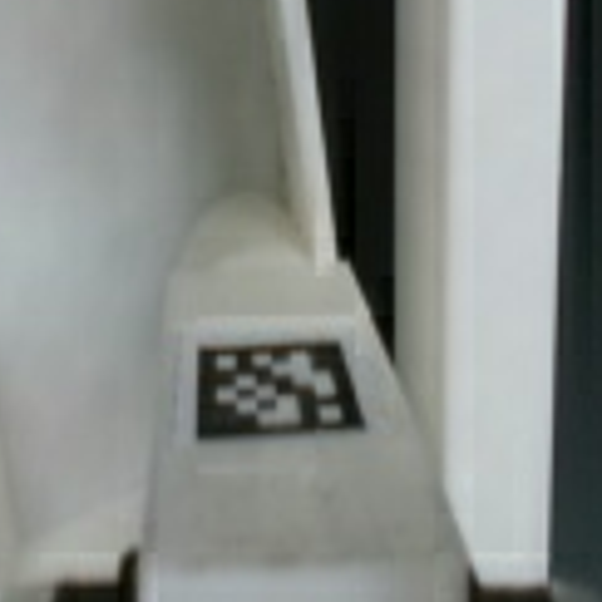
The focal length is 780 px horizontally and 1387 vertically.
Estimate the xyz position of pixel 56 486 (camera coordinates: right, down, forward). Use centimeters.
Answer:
(-5.0, 2.1, 15.8)

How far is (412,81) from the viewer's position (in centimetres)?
14.7

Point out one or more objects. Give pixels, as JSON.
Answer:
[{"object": "tagged post", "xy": [278, 426]}]

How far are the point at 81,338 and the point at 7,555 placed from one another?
0.027 m

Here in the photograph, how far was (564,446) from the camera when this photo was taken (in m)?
0.181

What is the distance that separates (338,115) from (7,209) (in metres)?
0.067

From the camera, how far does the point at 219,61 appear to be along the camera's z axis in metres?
0.151

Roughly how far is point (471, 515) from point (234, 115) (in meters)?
0.062

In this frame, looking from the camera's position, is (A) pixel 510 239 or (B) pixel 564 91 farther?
(B) pixel 564 91

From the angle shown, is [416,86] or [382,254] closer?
[416,86]

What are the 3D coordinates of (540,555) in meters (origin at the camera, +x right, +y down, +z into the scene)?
(0.044, 0.026, 0.150)

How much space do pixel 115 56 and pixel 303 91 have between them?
1.53 inches

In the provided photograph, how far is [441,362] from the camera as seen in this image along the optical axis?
14.3cm

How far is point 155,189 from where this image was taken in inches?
6.01

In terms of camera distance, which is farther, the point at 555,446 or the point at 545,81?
the point at 555,446

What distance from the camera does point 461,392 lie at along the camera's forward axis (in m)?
0.142

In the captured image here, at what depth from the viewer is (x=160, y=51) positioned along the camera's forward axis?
0.149 metres

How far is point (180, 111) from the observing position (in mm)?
151
